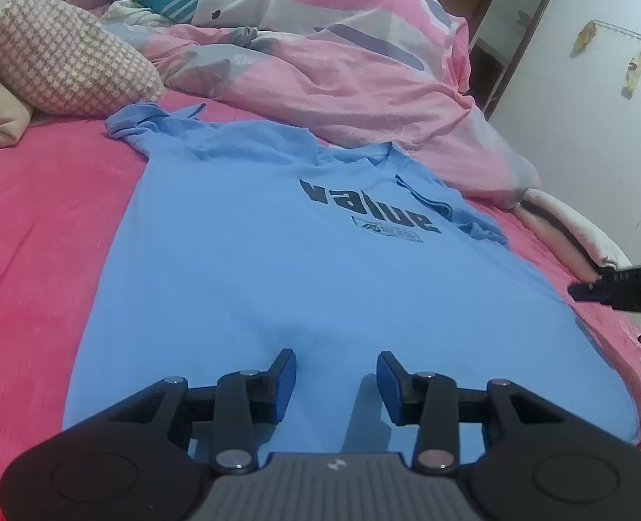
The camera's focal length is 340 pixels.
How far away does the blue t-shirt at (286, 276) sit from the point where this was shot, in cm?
~20.9 centimetres
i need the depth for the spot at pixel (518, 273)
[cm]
~39.1 centimetres
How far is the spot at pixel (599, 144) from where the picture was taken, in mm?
~1226 millimetres
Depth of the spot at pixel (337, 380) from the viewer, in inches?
~6.2 inches
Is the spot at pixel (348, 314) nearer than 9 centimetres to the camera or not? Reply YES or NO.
NO
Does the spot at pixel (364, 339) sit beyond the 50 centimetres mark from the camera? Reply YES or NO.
NO
